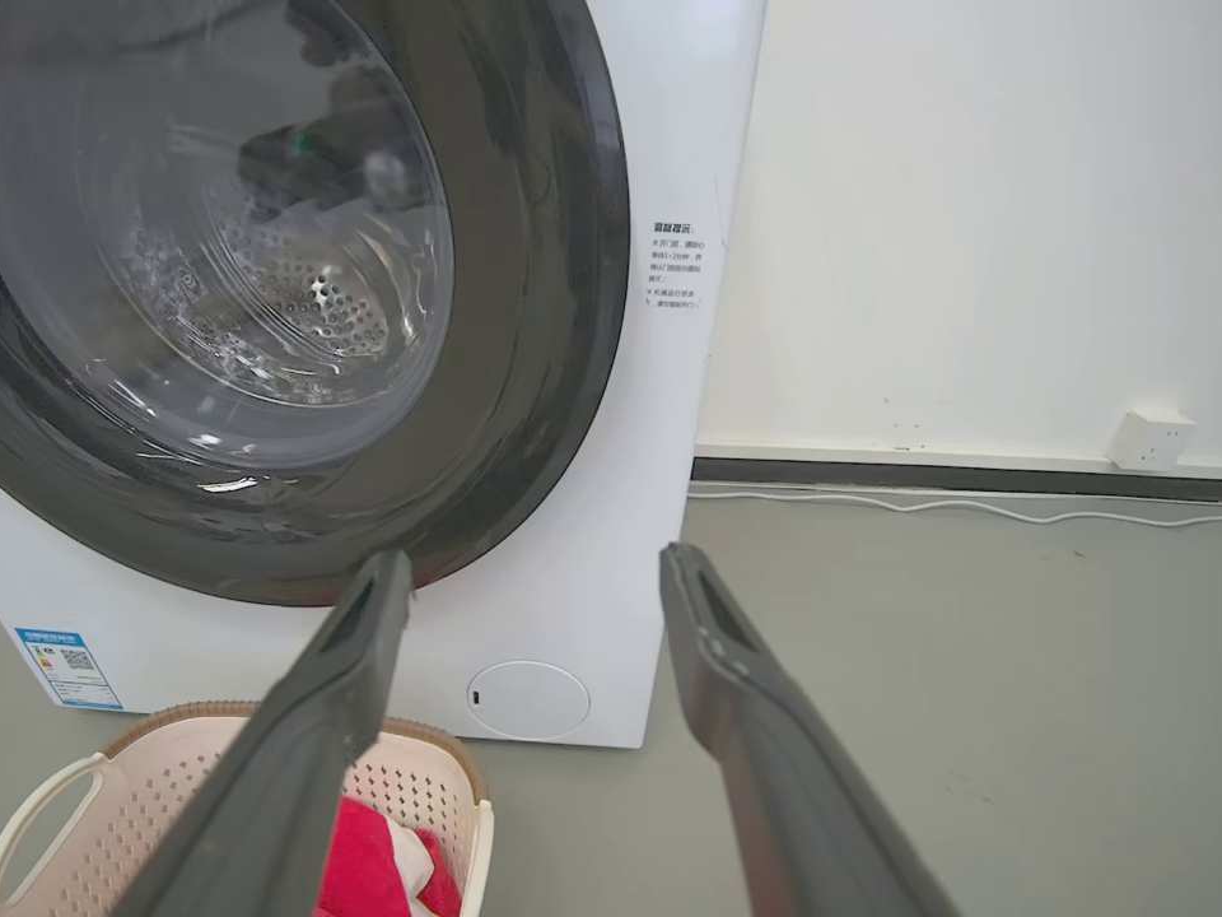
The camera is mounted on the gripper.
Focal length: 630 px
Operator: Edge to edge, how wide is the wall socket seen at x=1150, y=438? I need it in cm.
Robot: around 12.7 centimeters
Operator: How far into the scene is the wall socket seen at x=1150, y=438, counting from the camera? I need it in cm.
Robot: around 114.3 centimeters
